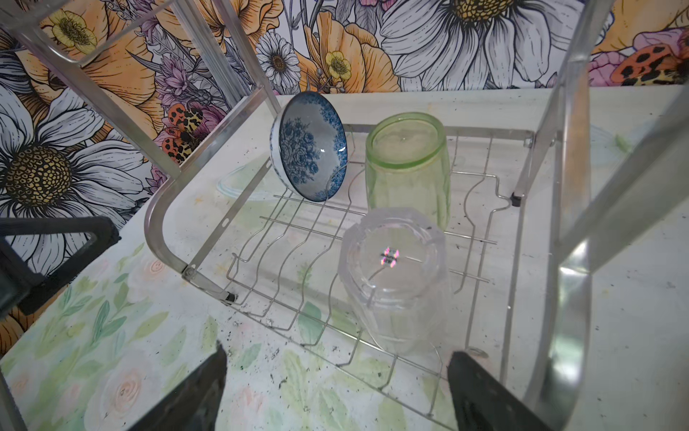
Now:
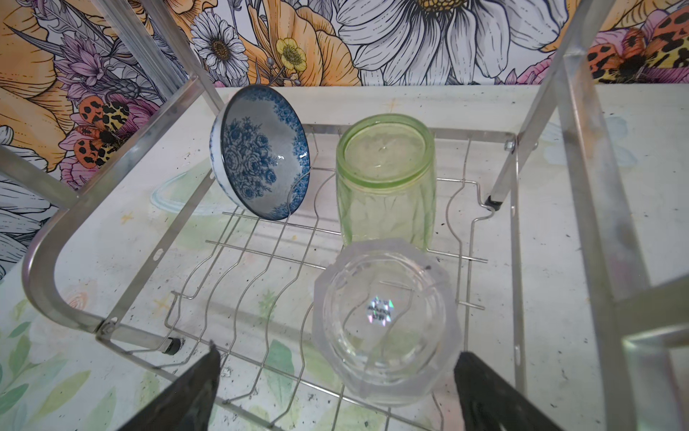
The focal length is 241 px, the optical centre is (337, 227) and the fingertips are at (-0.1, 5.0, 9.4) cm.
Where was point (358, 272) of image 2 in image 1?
[376, 226]
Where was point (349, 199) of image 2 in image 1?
[374, 179]
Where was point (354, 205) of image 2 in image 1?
[377, 184]
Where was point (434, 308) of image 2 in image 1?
[431, 258]
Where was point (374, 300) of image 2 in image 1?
[386, 250]
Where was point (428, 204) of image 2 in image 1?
[440, 186]
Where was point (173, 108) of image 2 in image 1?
[243, 111]
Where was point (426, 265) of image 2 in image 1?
[428, 226]
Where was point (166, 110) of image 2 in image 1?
[238, 112]
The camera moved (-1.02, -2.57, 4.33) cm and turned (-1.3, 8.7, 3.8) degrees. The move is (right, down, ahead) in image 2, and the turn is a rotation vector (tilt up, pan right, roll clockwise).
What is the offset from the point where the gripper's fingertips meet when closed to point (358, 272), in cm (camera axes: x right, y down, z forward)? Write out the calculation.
Match in image 1: (376, 226)
Lens distortion: small
Corrected for the turn = (376, 226) rotated by (1.3, -8.7, -3.8) degrees = (339, 219)
Parallax in y = 219 − 272 = -53 px
Pixels from centre = 219 − 227 = -8 px
Depth = (focal length × move down − pixels from centre × move ahead) / parallax = (241 × (-2.57) − (-8) × 4.33) / (-53) = (-619.37 − (-34.64)) / (-53) = -584.73 / (-53) = 11.0 cm
Right of the camera ≈ 1.0 cm
Down from the camera ≈ 1.9 cm
Offset = (right, down, depth) − fingertips = (1.0, 1.9, 11.0) − (-0.1, 5.0, 9.4) = (1.1, -3.1, 1.6) cm
Between the fingers? no
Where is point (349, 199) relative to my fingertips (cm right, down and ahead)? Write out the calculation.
Match in image 1: (374, 179)
Lens distortion: small, but non-square pixels can throw off triangulation
Depth by eye ≈ 16.2 cm
Right of the camera = (x − centre x) × depth / focal length = (349 − 337) × 16.2 / 241 = 0.8 cm
Down from the camera = (y − centre y) × depth / focal length = (199 − 227) × 16.2 / 241 = -1.9 cm
Offset = (right, down, depth) − fingertips = (0.8, -1.9, 16.2) − (-0.1, 5.0, 9.4) = (0.9, -6.9, 6.8) cm
Between the fingers? no
